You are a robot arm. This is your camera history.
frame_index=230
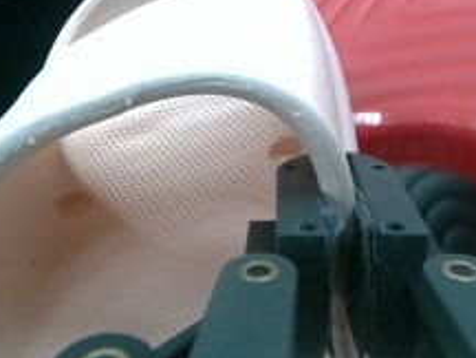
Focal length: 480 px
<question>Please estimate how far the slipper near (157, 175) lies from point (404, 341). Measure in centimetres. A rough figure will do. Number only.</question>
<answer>11</answer>
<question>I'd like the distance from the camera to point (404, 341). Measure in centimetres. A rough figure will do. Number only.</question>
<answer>8</answer>
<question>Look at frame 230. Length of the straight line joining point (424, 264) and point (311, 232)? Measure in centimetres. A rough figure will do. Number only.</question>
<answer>2</answer>
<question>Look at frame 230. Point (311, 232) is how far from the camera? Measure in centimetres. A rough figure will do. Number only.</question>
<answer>8</answer>
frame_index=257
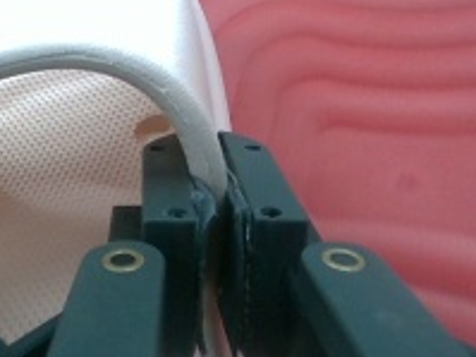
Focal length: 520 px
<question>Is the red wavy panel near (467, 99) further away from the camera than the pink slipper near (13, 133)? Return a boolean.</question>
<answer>True</answer>
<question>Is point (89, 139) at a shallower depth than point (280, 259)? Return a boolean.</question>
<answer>False</answer>
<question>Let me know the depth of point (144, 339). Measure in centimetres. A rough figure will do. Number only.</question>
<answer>6</answer>
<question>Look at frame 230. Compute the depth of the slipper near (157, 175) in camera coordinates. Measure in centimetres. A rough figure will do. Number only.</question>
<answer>17</answer>
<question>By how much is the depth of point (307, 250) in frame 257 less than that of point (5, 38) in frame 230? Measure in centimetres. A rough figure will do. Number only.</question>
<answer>104</answer>
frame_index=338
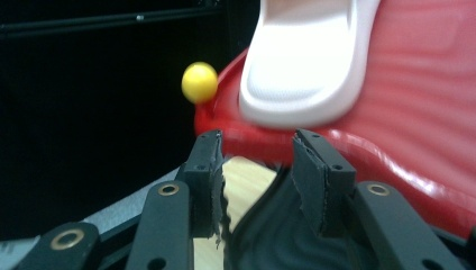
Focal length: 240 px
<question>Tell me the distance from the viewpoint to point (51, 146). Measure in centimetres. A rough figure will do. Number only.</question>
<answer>99</answer>
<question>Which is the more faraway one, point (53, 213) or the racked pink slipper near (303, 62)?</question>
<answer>point (53, 213)</answer>
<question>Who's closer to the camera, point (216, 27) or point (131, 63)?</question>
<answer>point (131, 63)</answer>
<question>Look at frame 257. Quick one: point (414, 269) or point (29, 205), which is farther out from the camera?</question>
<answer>point (414, 269)</answer>
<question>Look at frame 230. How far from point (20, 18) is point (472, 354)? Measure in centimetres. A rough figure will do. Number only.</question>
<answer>125</answer>
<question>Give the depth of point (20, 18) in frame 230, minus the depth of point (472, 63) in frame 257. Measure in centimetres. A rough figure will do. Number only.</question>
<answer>92</answer>
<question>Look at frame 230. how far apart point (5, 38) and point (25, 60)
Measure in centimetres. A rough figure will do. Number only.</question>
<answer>6</answer>
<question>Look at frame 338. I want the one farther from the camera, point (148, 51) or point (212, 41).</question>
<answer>point (212, 41)</answer>
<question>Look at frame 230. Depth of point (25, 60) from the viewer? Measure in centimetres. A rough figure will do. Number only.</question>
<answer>116</answer>
